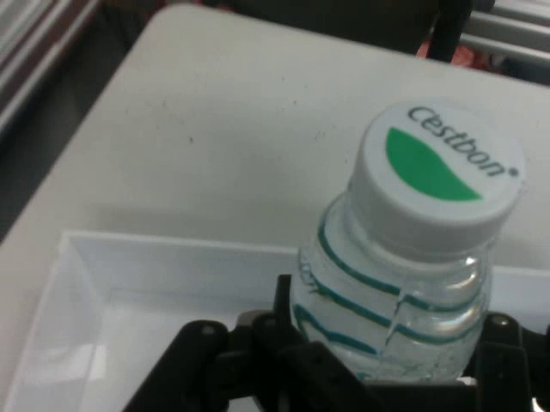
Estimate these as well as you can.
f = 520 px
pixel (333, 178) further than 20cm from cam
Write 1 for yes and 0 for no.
1
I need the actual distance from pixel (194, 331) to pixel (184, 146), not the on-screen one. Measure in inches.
11.4in
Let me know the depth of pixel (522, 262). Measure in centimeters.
35.1cm
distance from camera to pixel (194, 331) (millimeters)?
129mm
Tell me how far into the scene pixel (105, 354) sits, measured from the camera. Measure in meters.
0.314m
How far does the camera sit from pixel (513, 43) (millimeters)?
573mm
